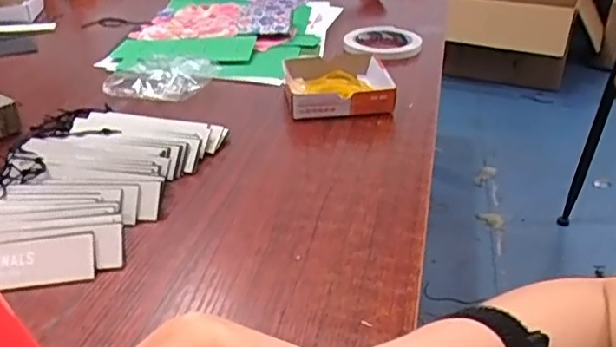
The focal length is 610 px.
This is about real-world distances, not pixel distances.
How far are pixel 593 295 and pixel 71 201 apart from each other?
36.3cm

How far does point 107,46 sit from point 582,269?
58.88 inches

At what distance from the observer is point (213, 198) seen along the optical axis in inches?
20.02

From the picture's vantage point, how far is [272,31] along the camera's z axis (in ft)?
2.74

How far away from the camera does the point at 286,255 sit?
1.441ft

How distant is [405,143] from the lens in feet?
1.95

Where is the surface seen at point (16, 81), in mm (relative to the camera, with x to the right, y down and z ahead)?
(-420, -132, 882)

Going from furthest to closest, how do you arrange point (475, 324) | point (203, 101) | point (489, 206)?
1. point (489, 206)
2. point (203, 101)
3. point (475, 324)

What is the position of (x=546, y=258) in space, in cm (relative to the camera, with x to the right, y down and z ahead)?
(69.8, 24.8, 179.1)

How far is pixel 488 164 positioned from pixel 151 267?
1887 mm

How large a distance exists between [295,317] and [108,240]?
14.5cm

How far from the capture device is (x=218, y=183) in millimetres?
534

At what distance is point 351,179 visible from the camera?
533 mm

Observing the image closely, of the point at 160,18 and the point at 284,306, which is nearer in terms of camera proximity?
the point at 284,306

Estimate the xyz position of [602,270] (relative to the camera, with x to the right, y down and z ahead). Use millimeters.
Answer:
(845, 277, 1753)

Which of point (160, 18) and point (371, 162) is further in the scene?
point (160, 18)

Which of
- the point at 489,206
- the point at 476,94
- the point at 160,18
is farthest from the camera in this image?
the point at 476,94

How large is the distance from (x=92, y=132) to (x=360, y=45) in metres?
0.41

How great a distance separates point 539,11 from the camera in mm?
2422

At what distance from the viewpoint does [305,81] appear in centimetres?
70.7

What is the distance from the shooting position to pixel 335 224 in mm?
474

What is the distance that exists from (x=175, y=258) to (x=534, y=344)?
10.00 inches
